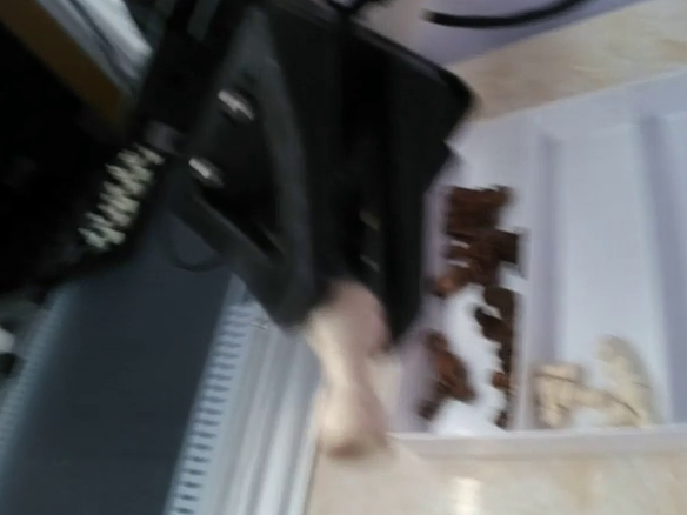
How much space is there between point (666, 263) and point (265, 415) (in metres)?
0.312

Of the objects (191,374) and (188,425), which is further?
(191,374)

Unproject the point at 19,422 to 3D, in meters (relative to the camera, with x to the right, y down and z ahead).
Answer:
(-0.394, 0.201, 0.662)

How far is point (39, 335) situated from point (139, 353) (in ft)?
0.845

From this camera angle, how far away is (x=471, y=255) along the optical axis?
0.437 meters

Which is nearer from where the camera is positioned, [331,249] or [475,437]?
[331,249]

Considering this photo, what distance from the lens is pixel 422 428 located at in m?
0.380

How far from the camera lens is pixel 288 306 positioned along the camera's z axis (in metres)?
0.114

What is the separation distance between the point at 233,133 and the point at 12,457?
650mm

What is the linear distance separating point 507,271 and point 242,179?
0.977 feet

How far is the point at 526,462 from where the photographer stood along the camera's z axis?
33.1 cm

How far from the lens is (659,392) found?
309 millimetres

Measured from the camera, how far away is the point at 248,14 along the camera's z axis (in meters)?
0.146

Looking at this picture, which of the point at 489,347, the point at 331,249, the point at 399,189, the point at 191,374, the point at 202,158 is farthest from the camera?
the point at 191,374

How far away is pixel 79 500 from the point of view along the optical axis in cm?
51.7

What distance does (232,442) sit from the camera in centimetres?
46.3

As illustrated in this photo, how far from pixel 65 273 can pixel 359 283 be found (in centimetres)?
79.6

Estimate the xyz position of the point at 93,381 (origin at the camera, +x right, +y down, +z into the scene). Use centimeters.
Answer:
(-27.4, 13.6, 62.3)

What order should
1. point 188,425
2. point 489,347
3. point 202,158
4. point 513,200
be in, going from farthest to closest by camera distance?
1. point 188,425
2. point 513,200
3. point 489,347
4. point 202,158

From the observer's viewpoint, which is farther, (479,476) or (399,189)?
(479,476)

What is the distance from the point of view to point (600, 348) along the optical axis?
344mm

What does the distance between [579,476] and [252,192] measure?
256mm

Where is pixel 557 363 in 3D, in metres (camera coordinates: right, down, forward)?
(0.131, 0.065, 0.354)
